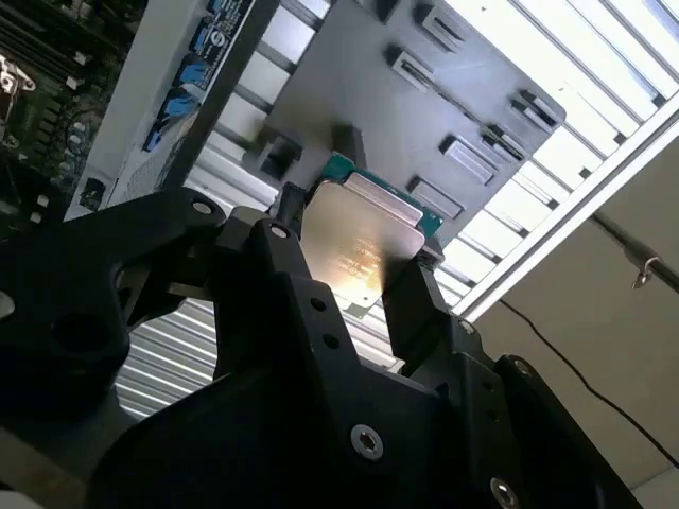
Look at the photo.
The nearer to the camera, of the surface at (337, 320) and the surface at (511, 387), is the surface at (337, 320).
The estimated depth of the surface at (532, 53) from the camera is 35.0 centimeters.
The surface at (608, 253) lies at roughly 142.1 centimeters from the camera.
The surface at (369, 70) has a depth from the camera of 34.7 centimeters.
The surface at (220, 46) is at a depth of 32.2 centimeters.
The camera sees the surface at (115, 47) at a depth of 30.6 centimeters.
